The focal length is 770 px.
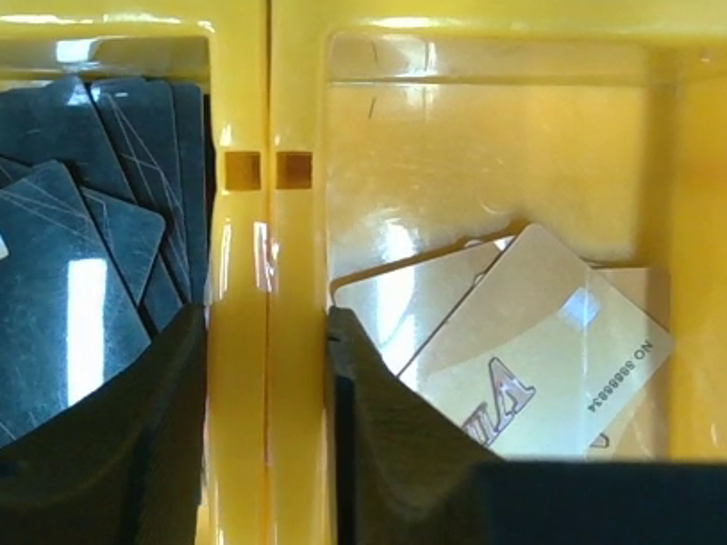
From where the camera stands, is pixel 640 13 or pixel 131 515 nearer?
pixel 131 515

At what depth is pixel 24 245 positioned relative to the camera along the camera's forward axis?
0.19 metres

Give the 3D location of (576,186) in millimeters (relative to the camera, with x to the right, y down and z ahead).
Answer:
(58, -24, 217)

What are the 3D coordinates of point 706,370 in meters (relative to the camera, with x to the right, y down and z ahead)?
(0.087, 0.025, 0.205)

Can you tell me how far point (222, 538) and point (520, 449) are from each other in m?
0.10

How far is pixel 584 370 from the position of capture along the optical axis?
21.6 cm

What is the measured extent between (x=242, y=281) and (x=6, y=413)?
0.10 meters

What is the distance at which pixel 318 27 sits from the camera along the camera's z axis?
131mm

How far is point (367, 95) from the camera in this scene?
0.21 meters

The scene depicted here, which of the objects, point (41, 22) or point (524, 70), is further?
point (524, 70)

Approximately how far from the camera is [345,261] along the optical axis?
0.21 m

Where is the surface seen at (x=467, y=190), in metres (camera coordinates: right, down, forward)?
(0.028, -0.023, 0.215)

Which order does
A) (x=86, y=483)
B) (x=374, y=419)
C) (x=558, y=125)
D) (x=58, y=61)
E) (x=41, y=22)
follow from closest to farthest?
(x=86, y=483) < (x=374, y=419) < (x=41, y=22) < (x=58, y=61) < (x=558, y=125)

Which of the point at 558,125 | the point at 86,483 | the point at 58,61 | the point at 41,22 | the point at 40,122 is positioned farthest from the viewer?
the point at 558,125

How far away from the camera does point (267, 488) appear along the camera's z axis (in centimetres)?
14.1

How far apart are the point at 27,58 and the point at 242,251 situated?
6.9 cm

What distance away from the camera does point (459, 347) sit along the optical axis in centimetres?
21.2

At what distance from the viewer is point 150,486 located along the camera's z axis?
84 mm

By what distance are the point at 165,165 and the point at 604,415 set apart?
13.6cm

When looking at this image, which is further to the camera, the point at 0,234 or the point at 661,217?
the point at 661,217

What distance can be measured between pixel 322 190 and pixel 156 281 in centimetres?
7.3

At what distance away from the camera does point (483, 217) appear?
0.708 feet
